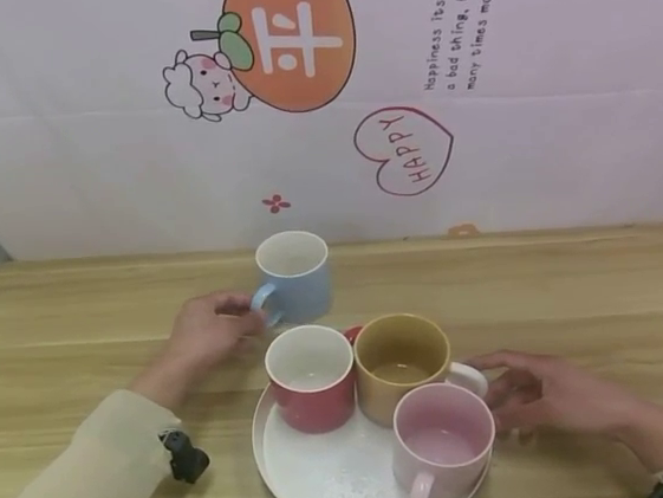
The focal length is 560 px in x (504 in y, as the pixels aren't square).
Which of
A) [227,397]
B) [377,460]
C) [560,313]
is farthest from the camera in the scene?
[560,313]

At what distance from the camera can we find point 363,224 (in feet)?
2.443

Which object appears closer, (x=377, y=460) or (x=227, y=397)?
(x=377, y=460)

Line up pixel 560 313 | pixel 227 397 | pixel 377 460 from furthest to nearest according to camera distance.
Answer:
pixel 560 313
pixel 227 397
pixel 377 460

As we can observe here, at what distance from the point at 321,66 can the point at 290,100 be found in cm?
5.1

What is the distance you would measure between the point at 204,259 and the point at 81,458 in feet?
1.312

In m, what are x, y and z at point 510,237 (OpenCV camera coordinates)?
(0.245, -0.017, 0.772)

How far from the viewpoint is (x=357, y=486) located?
49.8cm

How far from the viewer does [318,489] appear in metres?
0.494

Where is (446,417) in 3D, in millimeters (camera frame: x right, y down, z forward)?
(99, 162, 474)

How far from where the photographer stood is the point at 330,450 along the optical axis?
53.1 cm

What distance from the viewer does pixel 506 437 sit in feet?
1.789

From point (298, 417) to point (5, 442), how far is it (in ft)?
0.998

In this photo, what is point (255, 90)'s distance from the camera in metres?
0.590

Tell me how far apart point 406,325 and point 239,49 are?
33.3 cm

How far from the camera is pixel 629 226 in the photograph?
767mm

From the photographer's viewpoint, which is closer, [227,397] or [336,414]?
[336,414]

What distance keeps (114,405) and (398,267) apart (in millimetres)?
410

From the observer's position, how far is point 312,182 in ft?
2.263

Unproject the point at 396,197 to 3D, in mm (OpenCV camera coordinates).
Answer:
(81, -71, 709)

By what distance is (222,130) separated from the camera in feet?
2.062

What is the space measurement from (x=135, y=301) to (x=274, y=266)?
0.664 feet
